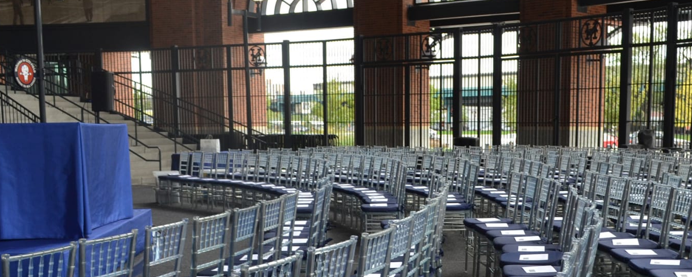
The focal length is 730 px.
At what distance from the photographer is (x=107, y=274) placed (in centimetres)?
432

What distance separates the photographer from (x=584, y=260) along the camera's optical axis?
13.1ft

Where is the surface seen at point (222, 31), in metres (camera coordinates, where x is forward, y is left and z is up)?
(24.66, 4.02, 3.53)

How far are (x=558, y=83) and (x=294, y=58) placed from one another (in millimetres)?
7731

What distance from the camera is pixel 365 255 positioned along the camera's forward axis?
3.77m

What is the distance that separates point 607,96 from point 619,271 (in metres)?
13.6

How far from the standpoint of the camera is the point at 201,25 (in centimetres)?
2474

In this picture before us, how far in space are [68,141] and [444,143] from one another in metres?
17.1

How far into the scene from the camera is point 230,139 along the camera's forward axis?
21.6 m

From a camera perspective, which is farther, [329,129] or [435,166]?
[329,129]

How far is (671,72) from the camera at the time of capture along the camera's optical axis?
15.4m

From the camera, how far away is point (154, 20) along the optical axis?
2488cm

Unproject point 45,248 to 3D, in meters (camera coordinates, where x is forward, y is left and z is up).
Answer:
(6.43, 2.50, -0.93)

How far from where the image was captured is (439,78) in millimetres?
19935

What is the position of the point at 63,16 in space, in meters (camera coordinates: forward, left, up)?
(25.31, 9.25, 4.03)

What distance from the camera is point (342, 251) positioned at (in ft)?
12.3

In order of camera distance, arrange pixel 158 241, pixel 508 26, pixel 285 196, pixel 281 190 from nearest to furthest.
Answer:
1. pixel 158 241
2. pixel 285 196
3. pixel 281 190
4. pixel 508 26

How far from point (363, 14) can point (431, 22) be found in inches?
84.3

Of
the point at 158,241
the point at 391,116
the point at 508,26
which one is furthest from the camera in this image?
the point at 391,116

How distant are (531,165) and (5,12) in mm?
21753

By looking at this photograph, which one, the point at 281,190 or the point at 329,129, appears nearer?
the point at 281,190

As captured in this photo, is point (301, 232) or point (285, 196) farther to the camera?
point (301, 232)

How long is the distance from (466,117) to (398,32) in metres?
3.75
